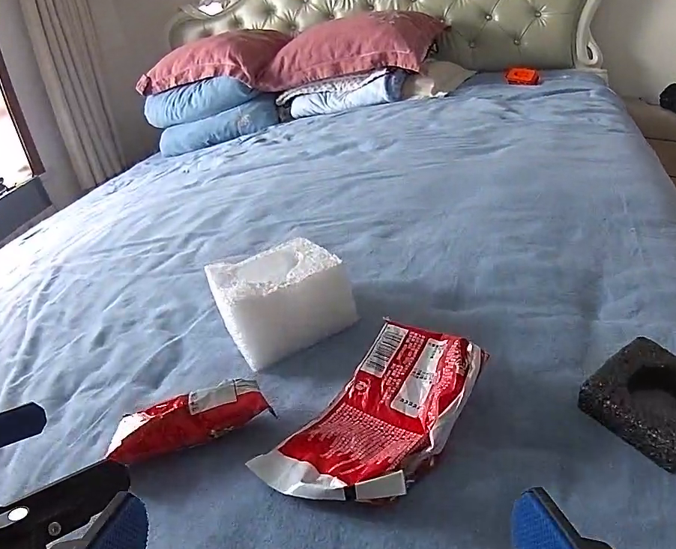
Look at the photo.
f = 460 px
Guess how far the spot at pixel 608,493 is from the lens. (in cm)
~16.4 cm.

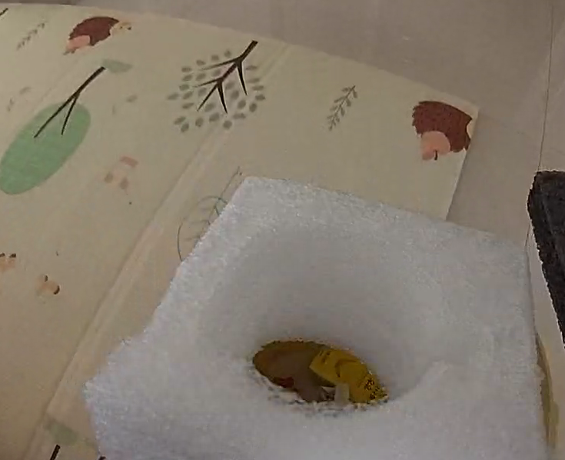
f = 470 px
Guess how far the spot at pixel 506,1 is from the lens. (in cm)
~103.6 cm.

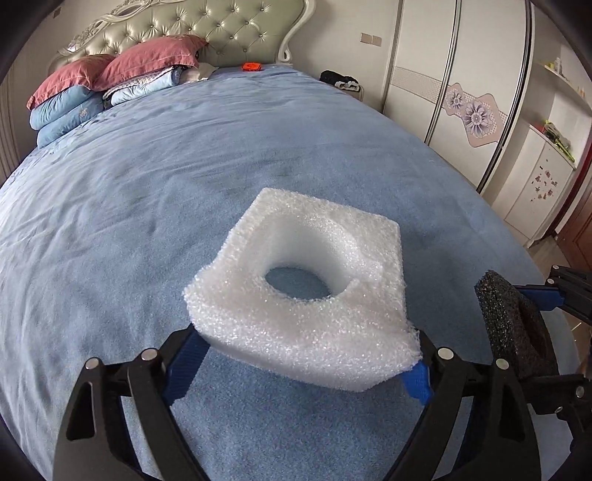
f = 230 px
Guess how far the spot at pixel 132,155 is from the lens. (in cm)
~26.3 cm.

